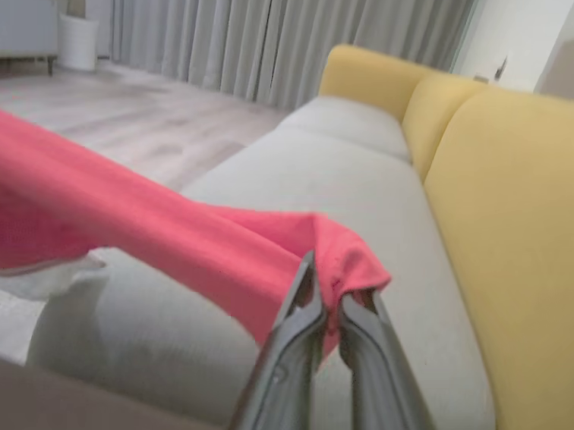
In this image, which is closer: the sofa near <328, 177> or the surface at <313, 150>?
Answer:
sofa near <328, 177>
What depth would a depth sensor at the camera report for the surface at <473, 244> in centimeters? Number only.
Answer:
68.9
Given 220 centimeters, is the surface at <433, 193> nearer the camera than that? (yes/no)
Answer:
Yes
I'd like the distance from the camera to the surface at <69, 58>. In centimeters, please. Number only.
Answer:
280.5
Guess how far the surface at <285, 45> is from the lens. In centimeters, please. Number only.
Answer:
320.7
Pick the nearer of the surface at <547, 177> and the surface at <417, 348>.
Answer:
surface at <417, 348>
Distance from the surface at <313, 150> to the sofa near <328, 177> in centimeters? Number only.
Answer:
20.1
